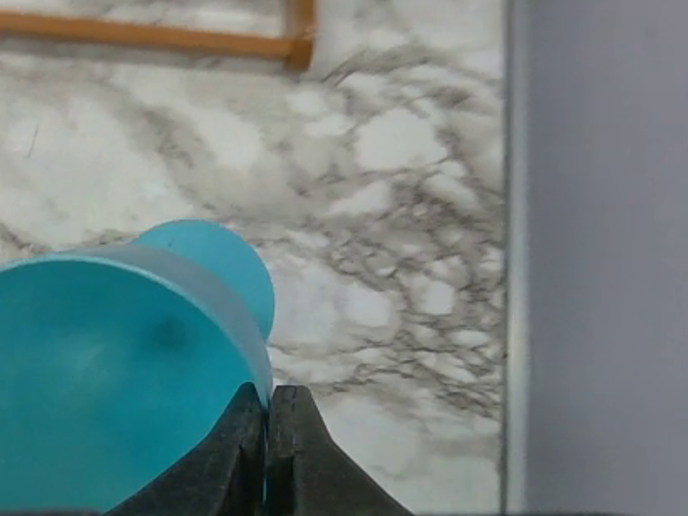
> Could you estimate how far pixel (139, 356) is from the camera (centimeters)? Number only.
18.0
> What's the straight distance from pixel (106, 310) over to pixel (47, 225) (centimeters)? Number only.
20.6
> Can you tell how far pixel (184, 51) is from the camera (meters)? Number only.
0.375
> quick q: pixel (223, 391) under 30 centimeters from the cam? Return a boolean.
True
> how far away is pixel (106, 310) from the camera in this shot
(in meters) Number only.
0.171
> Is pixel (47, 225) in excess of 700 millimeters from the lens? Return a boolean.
False
